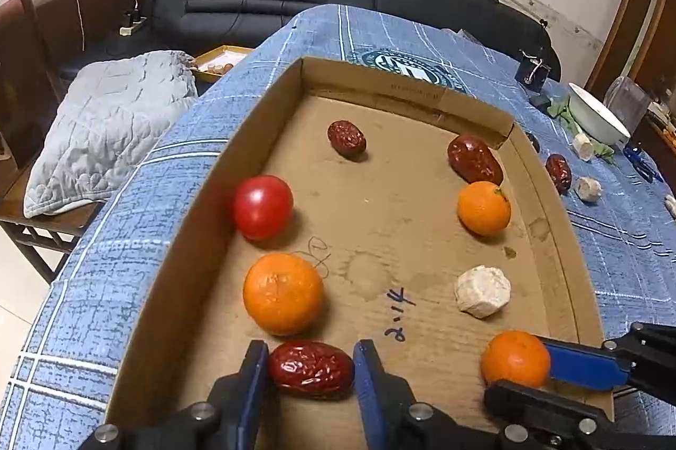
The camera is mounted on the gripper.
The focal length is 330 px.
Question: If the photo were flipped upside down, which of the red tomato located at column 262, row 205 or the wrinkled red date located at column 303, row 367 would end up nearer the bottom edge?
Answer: the red tomato

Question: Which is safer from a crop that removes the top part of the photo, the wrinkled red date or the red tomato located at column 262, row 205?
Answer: the wrinkled red date

